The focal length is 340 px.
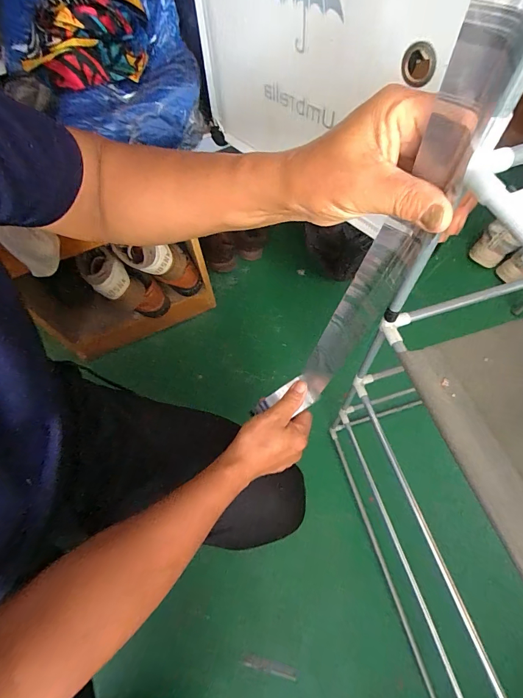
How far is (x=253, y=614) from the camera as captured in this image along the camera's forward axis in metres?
0.671

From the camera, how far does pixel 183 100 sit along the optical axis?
460 mm

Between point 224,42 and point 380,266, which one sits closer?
point 380,266

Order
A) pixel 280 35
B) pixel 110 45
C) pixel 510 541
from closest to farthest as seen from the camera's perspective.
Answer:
1. pixel 510 541
2. pixel 280 35
3. pixel 110 45

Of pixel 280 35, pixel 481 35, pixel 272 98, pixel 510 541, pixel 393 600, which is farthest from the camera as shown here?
pixel 393 600

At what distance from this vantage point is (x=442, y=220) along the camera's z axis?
7.85 inches

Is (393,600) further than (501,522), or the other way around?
(393,600)

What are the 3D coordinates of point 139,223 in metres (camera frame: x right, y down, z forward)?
(-0.119, -0.123, 0.336)

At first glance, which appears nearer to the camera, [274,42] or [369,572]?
[274,42]

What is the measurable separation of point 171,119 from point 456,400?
481 millimetres

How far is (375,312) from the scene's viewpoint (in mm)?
303

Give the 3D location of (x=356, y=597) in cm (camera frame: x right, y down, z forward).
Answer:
(18.7, 49.0, 67.6)

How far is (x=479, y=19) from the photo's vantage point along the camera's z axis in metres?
0.144

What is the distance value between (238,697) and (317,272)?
0.959 m

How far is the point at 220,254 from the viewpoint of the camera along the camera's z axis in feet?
3.315

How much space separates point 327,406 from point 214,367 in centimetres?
30.8

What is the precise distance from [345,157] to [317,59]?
0.662 feet

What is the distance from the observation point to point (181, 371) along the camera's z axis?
0.908 meters

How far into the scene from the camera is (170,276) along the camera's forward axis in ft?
2.745

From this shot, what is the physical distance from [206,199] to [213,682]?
820 mm

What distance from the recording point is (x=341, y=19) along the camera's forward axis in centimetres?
29.7

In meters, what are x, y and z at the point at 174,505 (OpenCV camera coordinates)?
(-0.088, 0.156, 0.343)

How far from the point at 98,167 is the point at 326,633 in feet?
2.730
